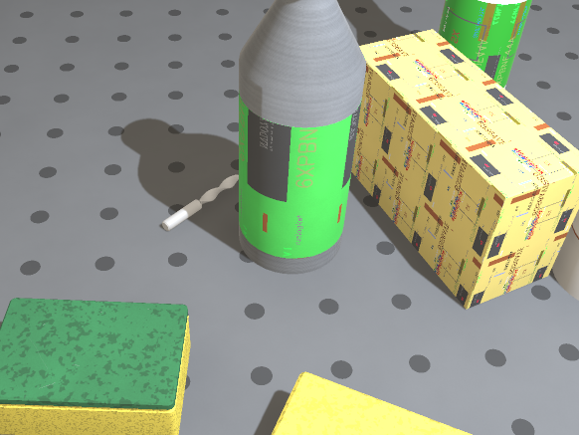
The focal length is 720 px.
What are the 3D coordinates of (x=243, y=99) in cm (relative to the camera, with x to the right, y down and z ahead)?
(-2.5, -6.4, 38.7)

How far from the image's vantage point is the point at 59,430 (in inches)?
14.33

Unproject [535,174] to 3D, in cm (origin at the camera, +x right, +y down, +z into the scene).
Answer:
(13.5, -2.3, 39.2)

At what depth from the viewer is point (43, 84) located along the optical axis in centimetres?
59.2

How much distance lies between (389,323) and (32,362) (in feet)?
0.667

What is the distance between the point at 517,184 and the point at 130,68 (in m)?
0.365

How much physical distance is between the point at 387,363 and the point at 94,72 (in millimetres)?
363

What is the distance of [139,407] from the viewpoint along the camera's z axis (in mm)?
348

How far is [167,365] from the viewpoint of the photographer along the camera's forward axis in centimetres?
36.1

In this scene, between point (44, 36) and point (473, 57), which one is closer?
point (473, 57)

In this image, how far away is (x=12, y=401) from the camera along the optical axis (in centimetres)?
34.5

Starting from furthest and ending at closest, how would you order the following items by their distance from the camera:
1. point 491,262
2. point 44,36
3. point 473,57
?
point 44,36, point 473,57, point 491,262

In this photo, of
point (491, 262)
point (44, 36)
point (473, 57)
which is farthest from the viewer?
point (44, 36)

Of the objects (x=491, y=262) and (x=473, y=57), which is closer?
(x=491, y=262)

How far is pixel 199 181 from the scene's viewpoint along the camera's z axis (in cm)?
51.6

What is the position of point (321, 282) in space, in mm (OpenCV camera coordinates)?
(20, 41, 453)

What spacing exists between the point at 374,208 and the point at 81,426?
0.245 meters

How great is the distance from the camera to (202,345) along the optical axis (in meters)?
0.414

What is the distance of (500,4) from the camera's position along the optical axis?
0.488 m

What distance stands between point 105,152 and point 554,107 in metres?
0.372

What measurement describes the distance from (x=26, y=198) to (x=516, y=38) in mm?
366

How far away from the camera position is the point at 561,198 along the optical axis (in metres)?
0.405
